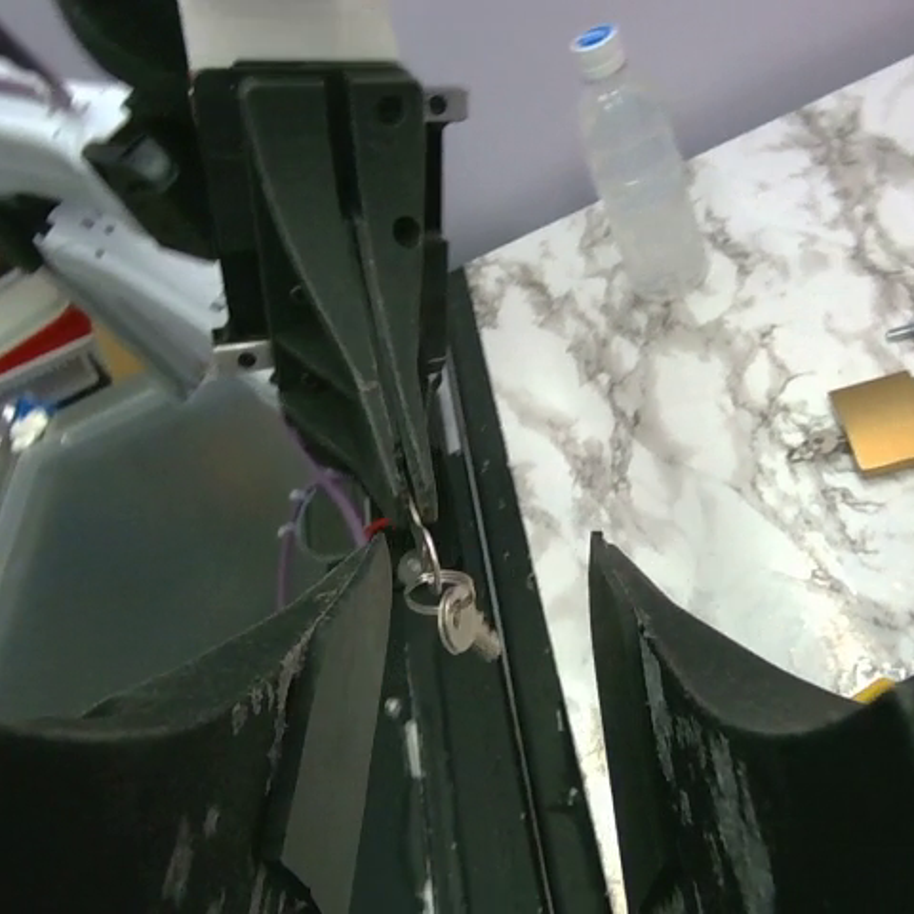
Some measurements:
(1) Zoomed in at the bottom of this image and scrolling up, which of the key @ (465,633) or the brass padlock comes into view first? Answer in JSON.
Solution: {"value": "the key"}
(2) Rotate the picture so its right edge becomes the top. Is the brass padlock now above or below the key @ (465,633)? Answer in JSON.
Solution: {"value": "above"}
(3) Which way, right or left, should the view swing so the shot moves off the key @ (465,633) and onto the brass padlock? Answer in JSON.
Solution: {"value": "right"}
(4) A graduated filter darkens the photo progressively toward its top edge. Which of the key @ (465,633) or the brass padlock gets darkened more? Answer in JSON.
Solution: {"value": "the brass padlock"}
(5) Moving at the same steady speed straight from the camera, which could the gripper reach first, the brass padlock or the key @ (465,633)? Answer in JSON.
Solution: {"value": "the key"}
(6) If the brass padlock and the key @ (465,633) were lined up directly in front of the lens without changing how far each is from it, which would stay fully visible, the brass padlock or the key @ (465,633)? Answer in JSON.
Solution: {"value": "the key"}
